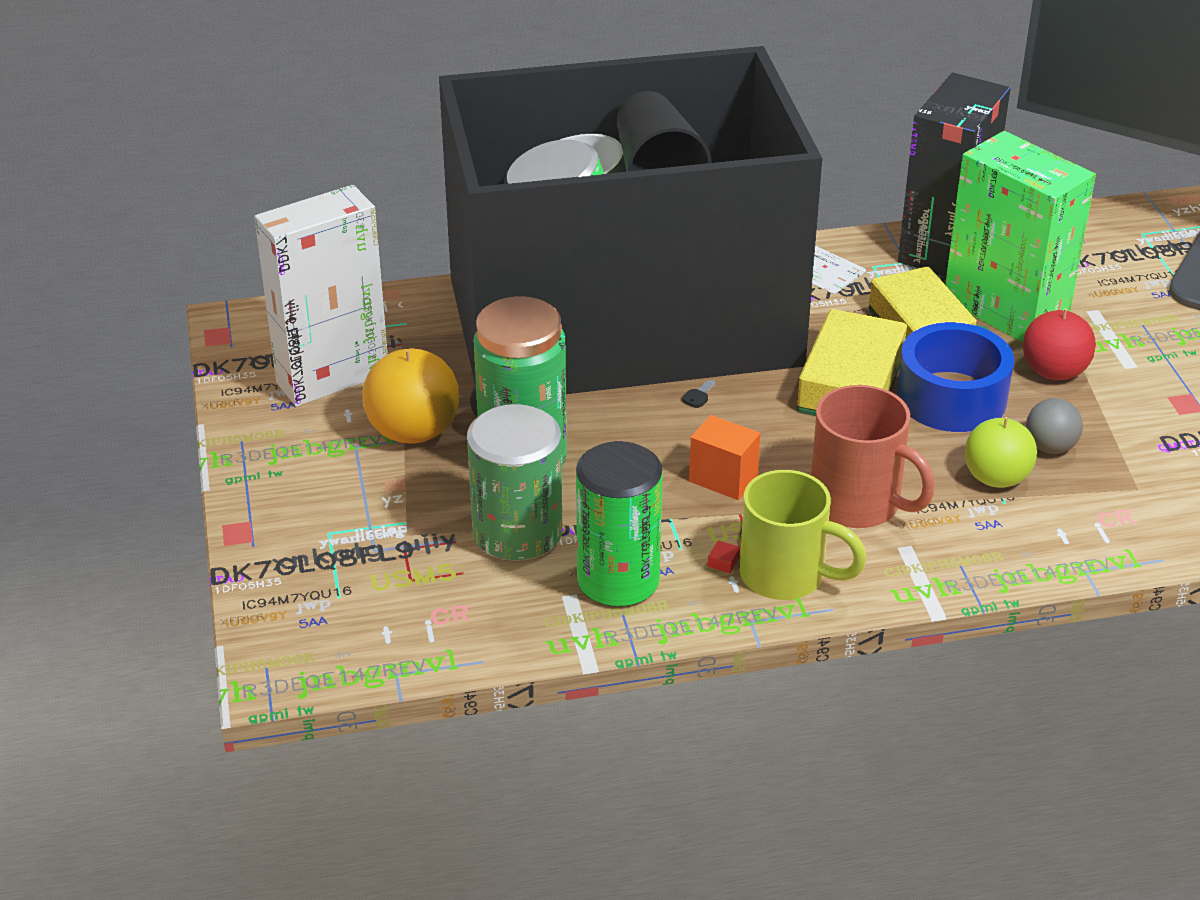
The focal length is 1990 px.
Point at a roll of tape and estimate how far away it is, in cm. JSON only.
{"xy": [960, 357], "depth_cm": 179.9}
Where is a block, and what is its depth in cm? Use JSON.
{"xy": [724, 457], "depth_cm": 165.5}
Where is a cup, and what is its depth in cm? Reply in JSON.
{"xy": [651, 121], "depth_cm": 173.2}
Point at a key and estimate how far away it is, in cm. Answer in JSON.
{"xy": [698, 395], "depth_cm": 177.9}
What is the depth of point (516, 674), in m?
1.520
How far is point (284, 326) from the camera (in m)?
1.719
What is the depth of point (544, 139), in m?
1.837
